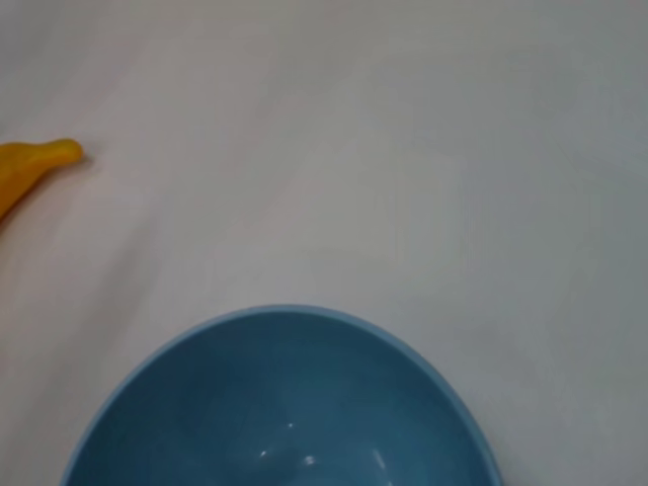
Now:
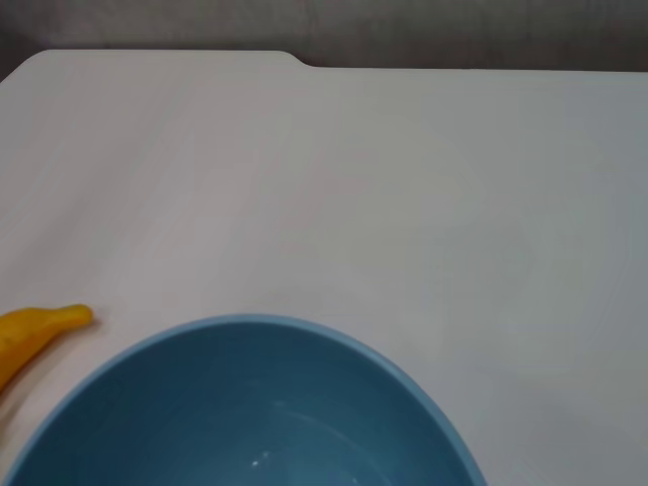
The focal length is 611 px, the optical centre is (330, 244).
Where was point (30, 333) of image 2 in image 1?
[14, 171]
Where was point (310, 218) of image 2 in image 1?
[324, 39]
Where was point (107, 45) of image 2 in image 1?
out of view
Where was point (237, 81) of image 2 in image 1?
out of view
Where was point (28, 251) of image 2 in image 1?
[7, 81]
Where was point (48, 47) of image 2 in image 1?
out of view
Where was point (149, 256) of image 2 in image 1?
[141, 86]
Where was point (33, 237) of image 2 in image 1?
[12, 65]
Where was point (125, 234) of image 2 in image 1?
[112, 60]
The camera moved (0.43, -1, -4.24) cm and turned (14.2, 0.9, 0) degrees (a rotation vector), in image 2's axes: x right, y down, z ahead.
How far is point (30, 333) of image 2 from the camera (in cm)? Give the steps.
Same point in image 1: (14, 171)
Lens distortion: small
With the camera's turn undone = (14, 171) rotated by (-14.2, -0.9, 0) degrees = (1, 323)
Parallax in x = 1 − 30 = -29 px
Pixels from centre = 1 − 330 = -329 px
Depth = (focal length × move right − pixels from centre × move ahead) / parallax = (611 × 0.43 − (-329) × (-4.24)) / (-29) = (262.73 − 1394.96) / (-29) = -1132.23 / (-29) = 39.0 cm
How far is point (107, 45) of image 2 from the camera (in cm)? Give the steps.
Same point in image 1: out of view, so can't triangulate
Depth ≈ 68.1 cm
